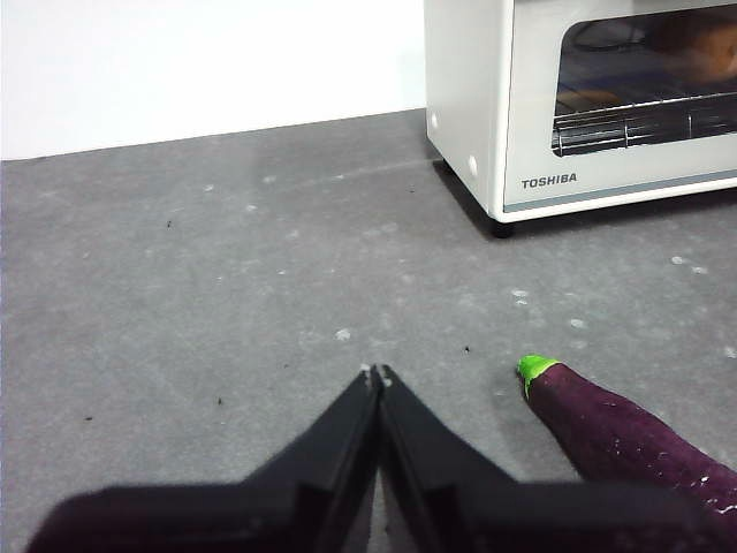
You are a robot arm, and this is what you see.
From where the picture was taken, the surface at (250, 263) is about 42.8 cm away.
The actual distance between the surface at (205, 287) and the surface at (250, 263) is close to 4.3 cm.
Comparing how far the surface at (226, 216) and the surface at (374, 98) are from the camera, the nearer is the surface at (226, 216).
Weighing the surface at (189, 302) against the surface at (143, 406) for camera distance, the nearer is the surface at (143, 406).
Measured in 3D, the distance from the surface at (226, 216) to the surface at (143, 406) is 24.5 cm.
